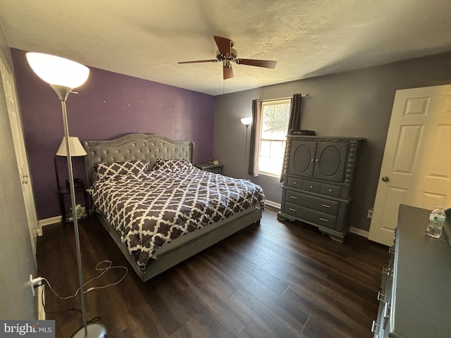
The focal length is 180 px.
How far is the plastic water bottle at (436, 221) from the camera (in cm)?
119.2
